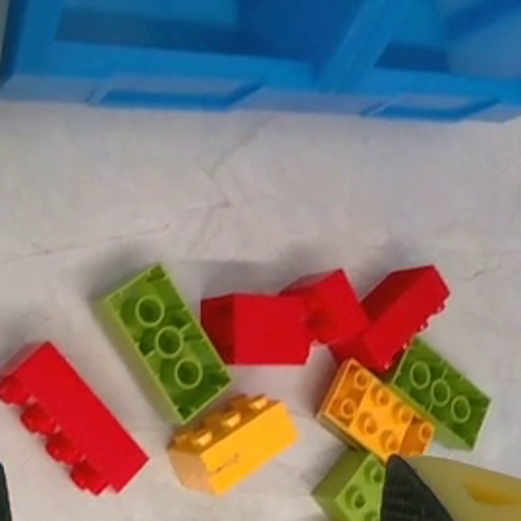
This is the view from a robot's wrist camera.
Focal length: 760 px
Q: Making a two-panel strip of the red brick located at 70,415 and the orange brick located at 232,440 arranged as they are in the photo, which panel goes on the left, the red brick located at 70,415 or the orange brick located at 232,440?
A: the red brick
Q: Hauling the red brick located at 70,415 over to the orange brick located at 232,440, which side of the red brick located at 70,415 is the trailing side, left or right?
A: left
